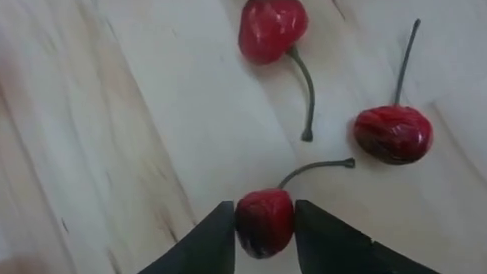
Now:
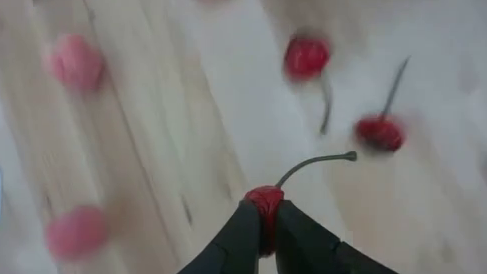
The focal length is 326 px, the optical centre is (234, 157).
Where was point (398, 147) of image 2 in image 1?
[420, 155]
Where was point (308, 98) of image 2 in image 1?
[280, 93]
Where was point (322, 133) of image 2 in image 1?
[305, 140]
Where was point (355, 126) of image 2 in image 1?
[353, 125]
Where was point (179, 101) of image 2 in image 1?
[97, 112]
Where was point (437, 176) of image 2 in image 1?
[481, 191]
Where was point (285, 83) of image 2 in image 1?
[245, 73]
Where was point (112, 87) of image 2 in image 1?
[2, 100]
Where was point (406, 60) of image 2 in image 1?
[414, 28]
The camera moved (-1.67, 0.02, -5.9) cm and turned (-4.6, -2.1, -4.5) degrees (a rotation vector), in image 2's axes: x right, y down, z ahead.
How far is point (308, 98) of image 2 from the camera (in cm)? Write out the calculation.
Same point in image 1: (280, 93)
Lens distortion: small
Corrected for the turn = (280, 93) rotated by (4.6, 2.1, 4.5) degrees = (299, 69)
Shift in y = 69 - 98 = -29 px
Pixels from centre = 69 - 157 = -88 px
Depth = (focal length · move down - pixels from centre · move ahead) / shift = (326 · 0.02 - (-88) · (-5.9)) / (-29) = (6.52 - 519.2) / (-29) = -512.68 / (-29) = 17.7 cm
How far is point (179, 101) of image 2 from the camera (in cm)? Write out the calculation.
Same point in image 1: (97, 112)
Lens distortion: small
Corrected for the turn = (97, 112) rotated by (4.6, 2.1, 4.5) degrees = (114, 76)
Shift in x = 114 - 179 = -65 px
Pixels from centre = 114 - 234 = -120 px
Depth = (focal length · move right - pixels from centre · move ahead) / shift = (326 · (-1.67) - (-120) · (-5.9)) / (-65) = (-544.42 - 708) / (-65) = -1252.42 / (-65) = 19.3 cm
